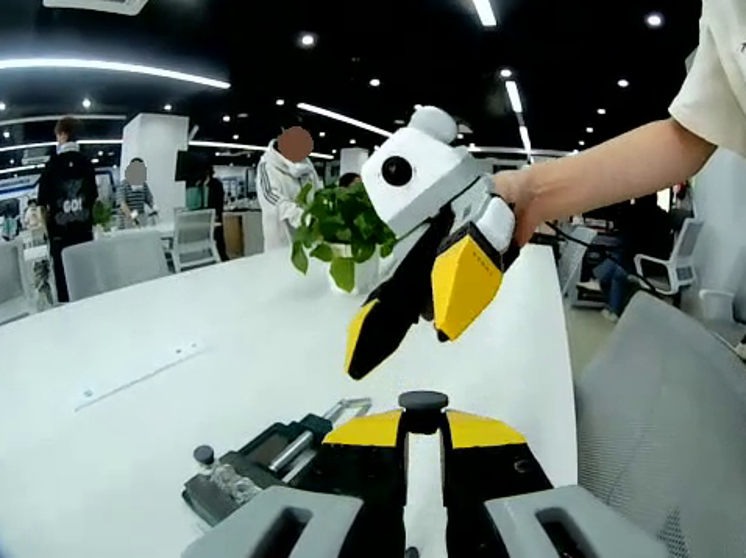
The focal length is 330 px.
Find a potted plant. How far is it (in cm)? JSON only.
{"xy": [341, 231], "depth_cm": 75.8}
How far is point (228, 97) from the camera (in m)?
3.934
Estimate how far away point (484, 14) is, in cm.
227.6
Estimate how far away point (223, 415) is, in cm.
32.3
